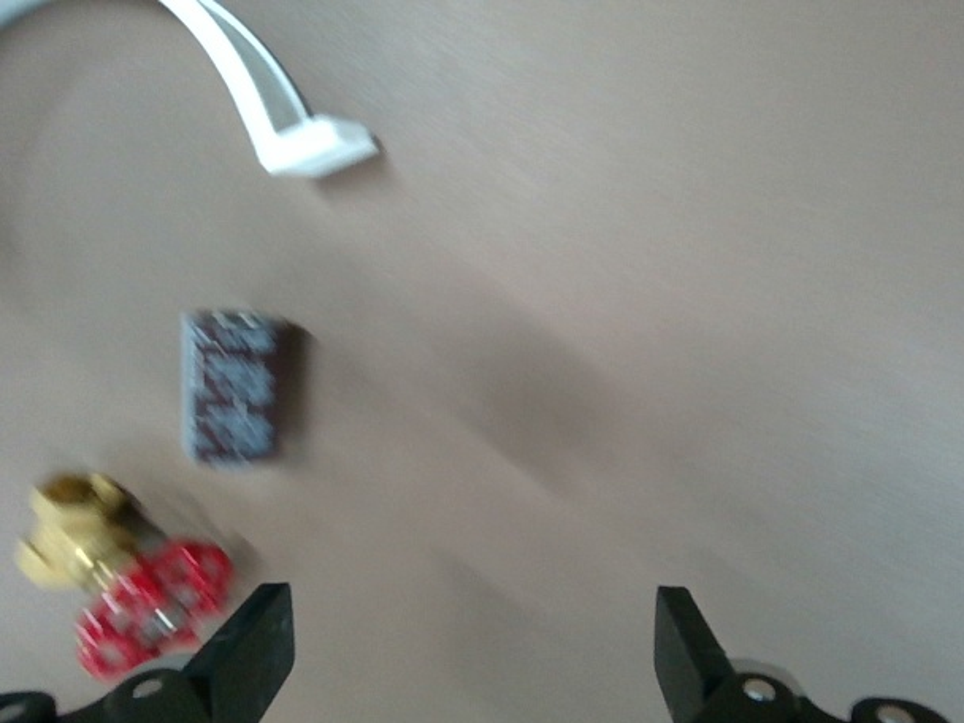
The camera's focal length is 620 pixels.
In the camera picture, the jaws need to travel toward the dark capacitor at 240,389 by going up.
The lateral correction needed for the dark capacitor at 240,389 is to the left.
Along the tool axis, the dark capacitor at 240,389 sits beyond the tool tip by 0.034 meters.
